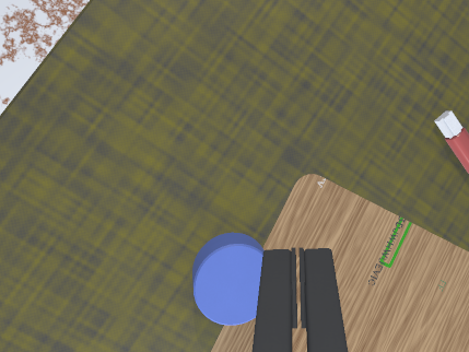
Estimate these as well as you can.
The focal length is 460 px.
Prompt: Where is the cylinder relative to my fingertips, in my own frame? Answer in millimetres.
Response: Left by 39 mm, down by 65 mm, forward by 93 mm

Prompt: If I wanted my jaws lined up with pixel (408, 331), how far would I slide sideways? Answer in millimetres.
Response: Right by 79 mm

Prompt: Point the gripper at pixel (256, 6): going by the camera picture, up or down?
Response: Up

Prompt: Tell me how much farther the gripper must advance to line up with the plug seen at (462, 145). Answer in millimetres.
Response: Approx. 156 mm

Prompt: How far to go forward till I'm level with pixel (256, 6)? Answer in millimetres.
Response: Approx. 157 mm

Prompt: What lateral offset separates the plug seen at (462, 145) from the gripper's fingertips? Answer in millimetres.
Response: Right by 114 mm

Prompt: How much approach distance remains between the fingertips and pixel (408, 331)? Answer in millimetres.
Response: Approx. 133 mm

